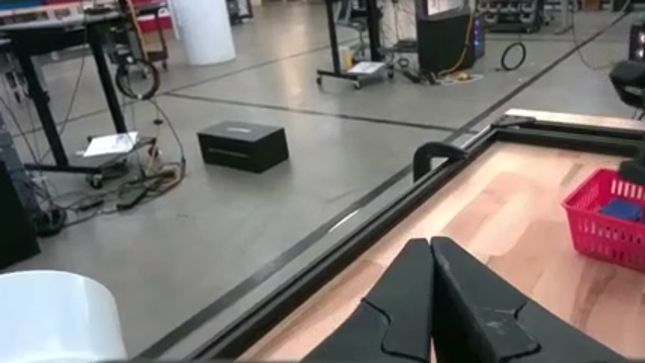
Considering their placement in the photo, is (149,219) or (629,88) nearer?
(629,88)

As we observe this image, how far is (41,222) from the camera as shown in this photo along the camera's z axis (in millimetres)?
2648

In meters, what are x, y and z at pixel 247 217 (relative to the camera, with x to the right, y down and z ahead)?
(-0.362, 0.180, 2.517)

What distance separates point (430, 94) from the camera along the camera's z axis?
4.011m

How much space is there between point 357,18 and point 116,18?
2420 millimetres

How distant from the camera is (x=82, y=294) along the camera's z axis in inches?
10.49

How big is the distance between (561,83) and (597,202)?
3702 millimetres

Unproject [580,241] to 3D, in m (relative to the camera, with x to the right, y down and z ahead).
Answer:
(0.263, 0.062, 0.467)

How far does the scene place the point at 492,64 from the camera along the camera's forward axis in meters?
4.633

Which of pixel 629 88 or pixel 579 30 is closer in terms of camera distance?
pixel 629 88

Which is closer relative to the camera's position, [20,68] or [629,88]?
[629,88]

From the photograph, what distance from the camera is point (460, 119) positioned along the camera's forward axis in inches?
131.44

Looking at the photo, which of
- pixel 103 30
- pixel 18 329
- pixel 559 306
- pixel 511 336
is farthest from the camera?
pixel 103 30

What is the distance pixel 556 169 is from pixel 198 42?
17.801ft

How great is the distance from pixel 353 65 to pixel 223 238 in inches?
116.46

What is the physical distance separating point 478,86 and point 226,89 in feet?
8.130

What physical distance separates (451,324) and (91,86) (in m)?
5.156

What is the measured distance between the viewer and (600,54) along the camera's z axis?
14.229 feet

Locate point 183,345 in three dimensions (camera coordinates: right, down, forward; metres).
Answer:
(-0.464, 0.556, 1.731)

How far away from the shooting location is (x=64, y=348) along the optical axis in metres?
0.236

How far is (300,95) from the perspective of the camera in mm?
4469

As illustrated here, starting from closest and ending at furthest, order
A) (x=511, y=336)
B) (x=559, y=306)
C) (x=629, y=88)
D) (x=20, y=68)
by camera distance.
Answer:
1. (x=511, y=336)
2. (x=559, y=306)
3. (x=629, y=88)
4. (x=20, y=68)

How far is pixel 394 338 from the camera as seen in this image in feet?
0.204
